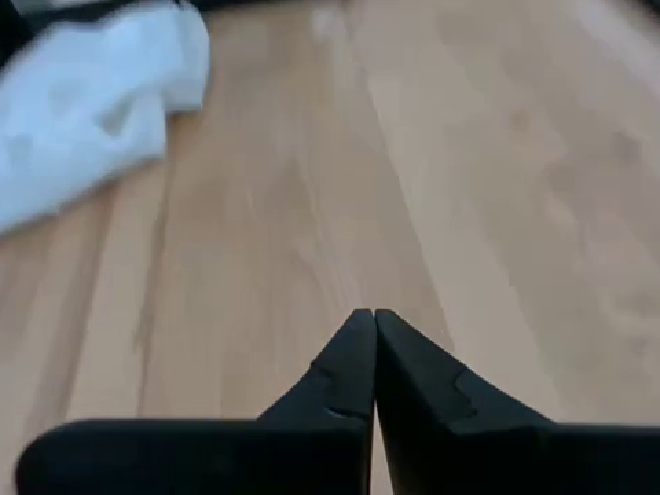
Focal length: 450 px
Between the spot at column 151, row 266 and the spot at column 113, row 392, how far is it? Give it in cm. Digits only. 9.3
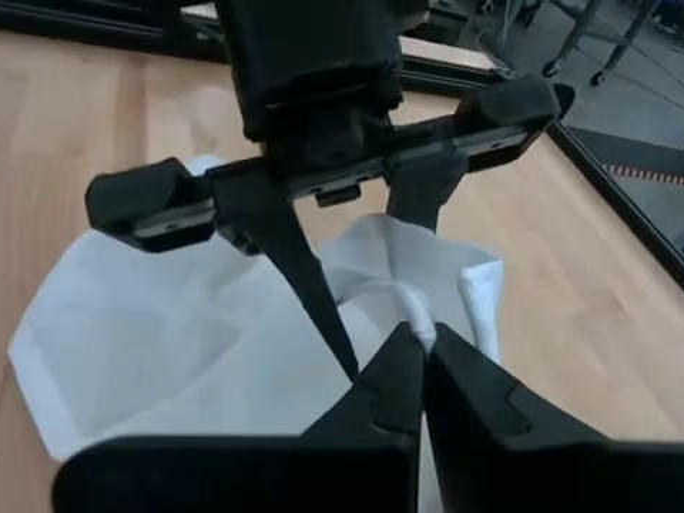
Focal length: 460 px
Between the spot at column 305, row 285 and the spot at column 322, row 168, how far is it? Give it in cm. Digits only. 4.6
